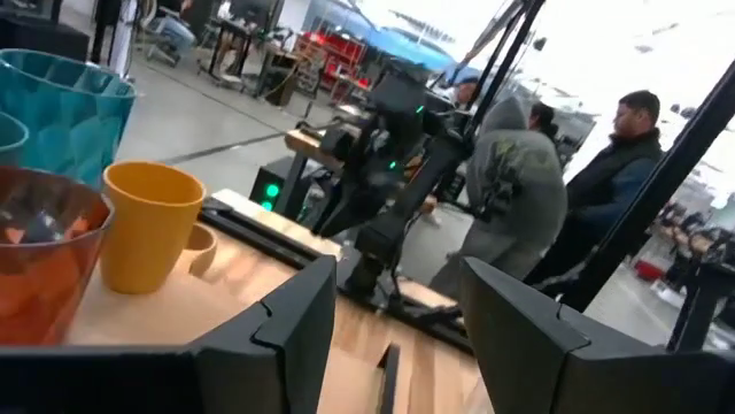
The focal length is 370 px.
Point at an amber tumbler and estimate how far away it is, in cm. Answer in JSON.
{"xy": [152, 252], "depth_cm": 31.1}
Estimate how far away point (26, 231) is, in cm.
24.0
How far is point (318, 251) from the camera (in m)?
0.835
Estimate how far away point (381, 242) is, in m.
0.713
